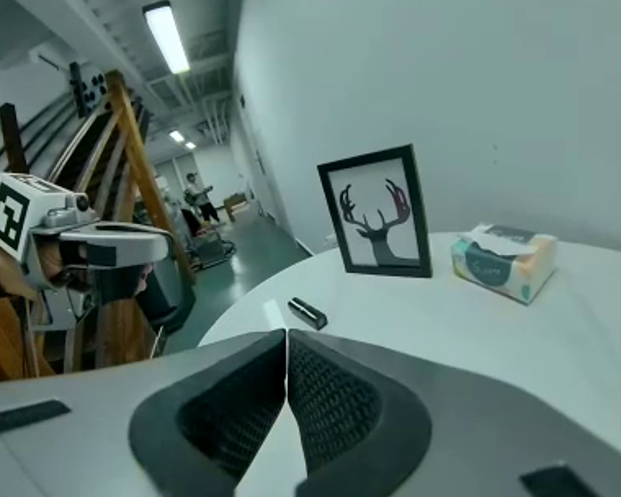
how far away is the spot at 316,18 from the camera in this shot
Measure in centimetres. Reply in plain English.
Around 67.0cm.
What's the length of the vector from the spot at 254,111 to the spot at 237,268? Measure in centimetres. Reply in plain English.
Straight line: 163.7cm.
I'd like the distance from the camera to the spot at 275,146. Measure in centimetres. Reply in plain English.
That's 195.8cm.
how far away is the spot at 499,255 from the camera in this shot
Measure in centimetres. Reply in plain English.
27.0cm or so.
